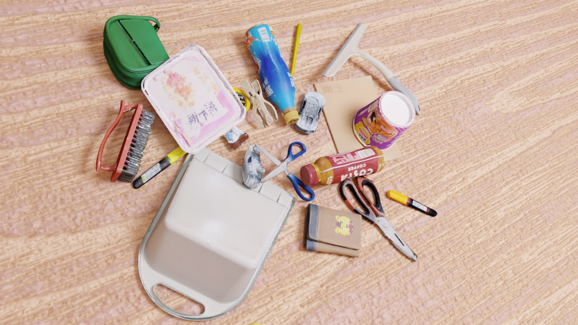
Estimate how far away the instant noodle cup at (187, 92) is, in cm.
76.8
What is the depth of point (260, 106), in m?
0.817
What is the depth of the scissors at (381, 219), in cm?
85.4
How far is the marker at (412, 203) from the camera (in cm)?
88.7
